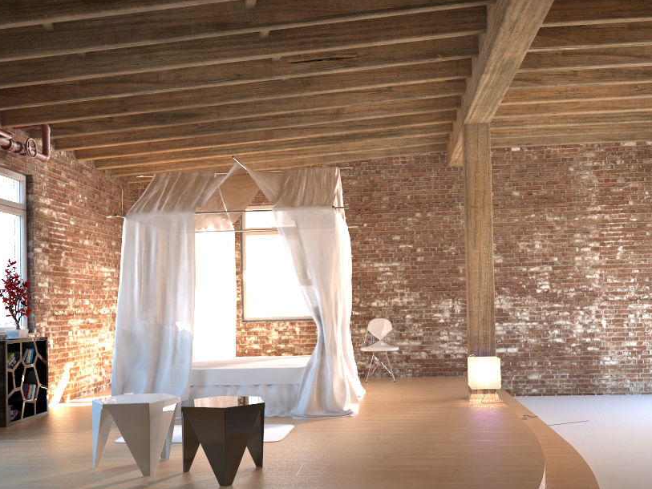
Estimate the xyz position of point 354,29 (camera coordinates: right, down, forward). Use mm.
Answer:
(238, -1816, 6110)

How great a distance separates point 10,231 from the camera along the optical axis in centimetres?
783

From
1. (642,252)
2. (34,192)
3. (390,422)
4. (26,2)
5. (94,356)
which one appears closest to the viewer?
(26,2)

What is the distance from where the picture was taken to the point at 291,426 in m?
6.41

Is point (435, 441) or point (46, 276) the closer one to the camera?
point (435, 441)

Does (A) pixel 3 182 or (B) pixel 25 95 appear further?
(A) pixel 3 182

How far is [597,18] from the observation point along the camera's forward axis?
5.92 metres

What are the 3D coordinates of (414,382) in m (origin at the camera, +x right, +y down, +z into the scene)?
(1.24, 1.93, 9.73)

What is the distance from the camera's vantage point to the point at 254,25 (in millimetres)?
5587

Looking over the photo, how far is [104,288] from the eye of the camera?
1005cm

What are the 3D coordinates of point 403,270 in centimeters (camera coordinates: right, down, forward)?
(117, 39, 1062)

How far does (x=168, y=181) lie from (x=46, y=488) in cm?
433

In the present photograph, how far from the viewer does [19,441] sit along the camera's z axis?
19.9ft

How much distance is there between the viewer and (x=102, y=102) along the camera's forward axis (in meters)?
7.52

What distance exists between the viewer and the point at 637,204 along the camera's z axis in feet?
34.0

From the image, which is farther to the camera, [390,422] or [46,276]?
[46,276]

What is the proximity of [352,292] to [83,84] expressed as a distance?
203 inches

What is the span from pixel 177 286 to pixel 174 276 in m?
0.11

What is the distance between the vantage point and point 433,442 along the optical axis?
18.1 ft

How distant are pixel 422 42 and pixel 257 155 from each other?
4.18m

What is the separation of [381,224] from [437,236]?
861mm

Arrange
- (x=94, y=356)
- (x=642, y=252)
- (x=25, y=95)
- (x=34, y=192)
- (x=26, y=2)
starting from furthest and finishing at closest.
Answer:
1. (x=642, y=252)
2. (x=94, y=356)
3. (x=34, y=192)
4. (x=25, y=95)
5. (x=26, y=2)

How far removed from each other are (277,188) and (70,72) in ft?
7.85
